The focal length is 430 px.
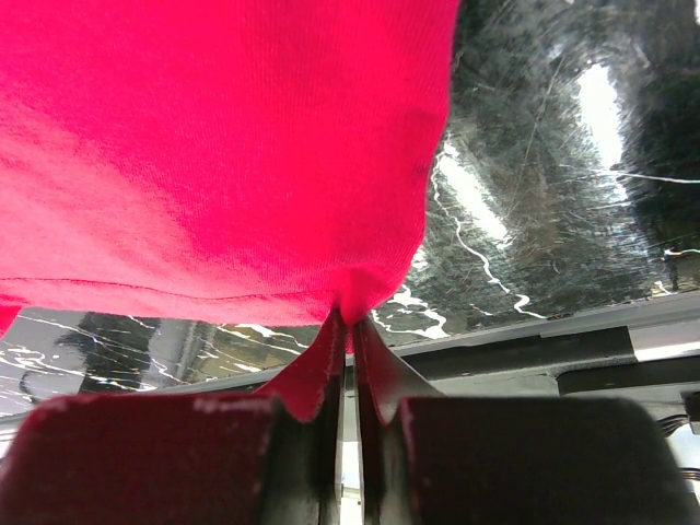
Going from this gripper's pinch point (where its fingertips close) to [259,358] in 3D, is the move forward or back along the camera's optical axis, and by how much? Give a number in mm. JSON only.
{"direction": "forward", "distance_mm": 55}

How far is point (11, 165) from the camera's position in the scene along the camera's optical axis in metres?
0.09

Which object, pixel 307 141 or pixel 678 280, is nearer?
pixel 307 141

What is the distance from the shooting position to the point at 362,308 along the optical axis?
12.9 centimetres

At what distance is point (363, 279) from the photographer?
118 millimetres

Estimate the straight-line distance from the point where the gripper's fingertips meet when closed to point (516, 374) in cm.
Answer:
9.0

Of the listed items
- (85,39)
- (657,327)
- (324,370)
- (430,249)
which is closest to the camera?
(85,39)

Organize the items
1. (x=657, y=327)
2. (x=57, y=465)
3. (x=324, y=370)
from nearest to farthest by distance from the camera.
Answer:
(x=57, y=465), (x=324, y=370), (x=657, y=327)

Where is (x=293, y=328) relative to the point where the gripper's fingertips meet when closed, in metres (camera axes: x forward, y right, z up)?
(0.018, -0.022, -0.005)

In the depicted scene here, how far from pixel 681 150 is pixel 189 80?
0.09 metres

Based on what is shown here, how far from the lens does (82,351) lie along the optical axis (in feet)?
0.72

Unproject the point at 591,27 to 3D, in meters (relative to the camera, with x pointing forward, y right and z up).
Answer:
(0.061, 0.034, 0.035)

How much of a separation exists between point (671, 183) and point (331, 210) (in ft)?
0.23

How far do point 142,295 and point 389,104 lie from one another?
0.11 metres

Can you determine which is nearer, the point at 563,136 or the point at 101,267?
the point at 563,136

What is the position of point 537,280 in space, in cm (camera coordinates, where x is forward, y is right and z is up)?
(12.2, 5.3, -0.4)

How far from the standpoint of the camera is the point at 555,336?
0.18 m

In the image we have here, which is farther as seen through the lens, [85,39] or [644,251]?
[644,251]

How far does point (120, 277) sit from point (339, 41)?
0.10m

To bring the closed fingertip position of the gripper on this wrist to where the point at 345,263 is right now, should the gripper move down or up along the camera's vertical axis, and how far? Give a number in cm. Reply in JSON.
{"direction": "up", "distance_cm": 2.0}

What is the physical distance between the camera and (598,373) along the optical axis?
0.571 feet

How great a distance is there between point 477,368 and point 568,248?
102mm

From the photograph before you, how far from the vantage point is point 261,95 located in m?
0.07

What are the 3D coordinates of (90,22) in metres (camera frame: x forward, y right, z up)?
(0.064, -0.040, 0.037)

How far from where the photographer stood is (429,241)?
11.0 centimetres

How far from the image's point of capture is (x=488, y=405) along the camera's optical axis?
34 mm

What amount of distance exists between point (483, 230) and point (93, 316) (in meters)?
0.16
